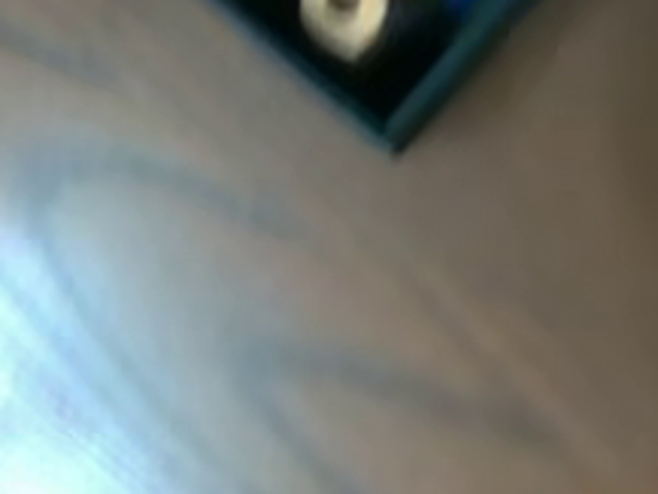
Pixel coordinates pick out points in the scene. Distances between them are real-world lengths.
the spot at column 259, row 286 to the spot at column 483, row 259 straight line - 7.7 centimetres
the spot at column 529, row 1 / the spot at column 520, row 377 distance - 12.6 centimetres
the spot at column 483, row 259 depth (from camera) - 33.4 centimetres
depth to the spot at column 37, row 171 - 34.1 centimetres
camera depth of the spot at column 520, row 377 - 33.5 centimetres
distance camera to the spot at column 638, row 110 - 32.8 centimetres
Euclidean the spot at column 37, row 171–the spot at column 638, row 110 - 20.6 centimetres
